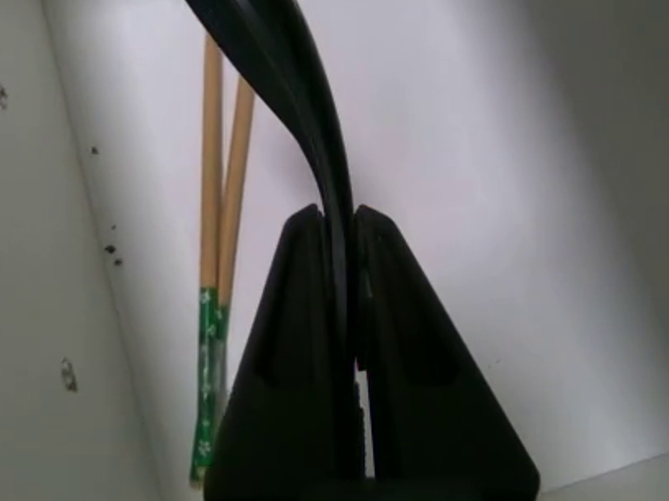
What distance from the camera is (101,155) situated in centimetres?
23.6

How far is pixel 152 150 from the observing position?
23.5 centimetres

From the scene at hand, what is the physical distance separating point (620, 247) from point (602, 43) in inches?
3.04

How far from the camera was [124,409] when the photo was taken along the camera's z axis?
20.7cm

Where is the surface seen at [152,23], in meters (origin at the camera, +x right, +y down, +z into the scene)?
(-0.085, -0.105, 0.239)

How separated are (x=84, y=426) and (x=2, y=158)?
9.3cm

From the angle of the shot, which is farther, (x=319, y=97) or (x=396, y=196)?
(x=396, y=196)

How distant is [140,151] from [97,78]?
0.04m

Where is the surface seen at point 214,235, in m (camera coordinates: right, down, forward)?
(-0.052, -0.006, 0.227)

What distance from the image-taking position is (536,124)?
203mm

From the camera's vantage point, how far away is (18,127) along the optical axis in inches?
7.29

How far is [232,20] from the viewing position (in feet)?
0.33

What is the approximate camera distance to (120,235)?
231 millimetres

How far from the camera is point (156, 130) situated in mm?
236

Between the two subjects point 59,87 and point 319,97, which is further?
point 59,87

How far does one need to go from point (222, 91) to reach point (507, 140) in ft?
0.39
